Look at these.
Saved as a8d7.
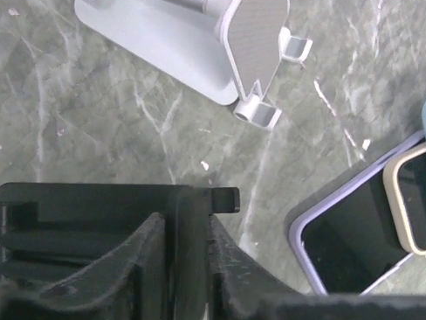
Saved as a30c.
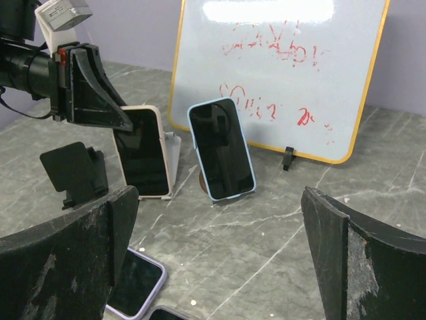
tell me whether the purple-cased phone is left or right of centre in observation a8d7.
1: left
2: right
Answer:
2: right
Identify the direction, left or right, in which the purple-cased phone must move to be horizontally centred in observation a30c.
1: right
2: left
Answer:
1: right
